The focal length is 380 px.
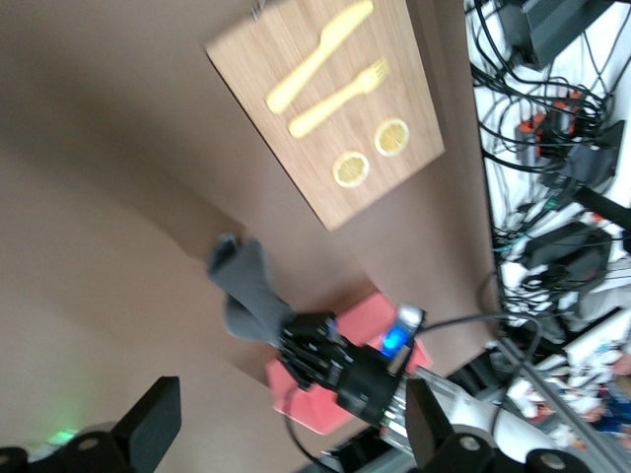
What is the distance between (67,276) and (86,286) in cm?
3.0

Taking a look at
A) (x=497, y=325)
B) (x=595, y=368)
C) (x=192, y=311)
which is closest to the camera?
(x=192, y=311)

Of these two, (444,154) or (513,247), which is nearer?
(444,154)

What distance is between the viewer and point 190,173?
504 millimetres

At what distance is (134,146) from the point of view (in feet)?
1.491

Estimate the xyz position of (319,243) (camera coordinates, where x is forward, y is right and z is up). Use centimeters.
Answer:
(67.4, 0.2, -0.5)

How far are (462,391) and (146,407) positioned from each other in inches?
14.58

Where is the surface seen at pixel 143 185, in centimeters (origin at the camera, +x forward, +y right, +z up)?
(48.8, -22.5, 7.1)

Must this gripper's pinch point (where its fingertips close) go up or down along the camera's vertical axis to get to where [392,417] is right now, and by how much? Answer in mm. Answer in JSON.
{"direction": "down", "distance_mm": 121}

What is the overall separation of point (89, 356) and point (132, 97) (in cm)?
43.8

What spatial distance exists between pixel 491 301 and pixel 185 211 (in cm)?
88.7

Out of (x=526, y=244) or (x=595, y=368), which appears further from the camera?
(x=595, y=368)

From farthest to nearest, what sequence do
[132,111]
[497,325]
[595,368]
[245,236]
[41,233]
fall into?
[595,368], [497,325], [245,236], [41,233], [132,111]

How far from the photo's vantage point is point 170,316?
639mm

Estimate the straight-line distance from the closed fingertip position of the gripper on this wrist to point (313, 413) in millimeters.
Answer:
691

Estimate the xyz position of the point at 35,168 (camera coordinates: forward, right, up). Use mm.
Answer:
(428, -319, 82)

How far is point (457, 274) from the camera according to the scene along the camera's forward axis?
91.6cm

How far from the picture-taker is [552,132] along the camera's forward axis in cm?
70.6

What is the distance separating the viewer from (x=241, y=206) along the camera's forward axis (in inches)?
22.25

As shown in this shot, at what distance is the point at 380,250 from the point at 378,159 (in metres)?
0.214

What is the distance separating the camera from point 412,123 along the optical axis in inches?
22.98

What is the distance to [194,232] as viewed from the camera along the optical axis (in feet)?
1.836

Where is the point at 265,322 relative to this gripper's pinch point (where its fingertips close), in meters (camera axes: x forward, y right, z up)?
(0.317, -0.056, -0.041)

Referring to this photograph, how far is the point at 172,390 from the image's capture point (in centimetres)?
14.2

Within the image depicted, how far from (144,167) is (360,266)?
43.5 cm

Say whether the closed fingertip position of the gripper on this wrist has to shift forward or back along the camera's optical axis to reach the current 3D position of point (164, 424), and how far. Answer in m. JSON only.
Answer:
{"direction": "back", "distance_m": 0.029}

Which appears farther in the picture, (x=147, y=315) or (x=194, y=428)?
(x=194, y=428)
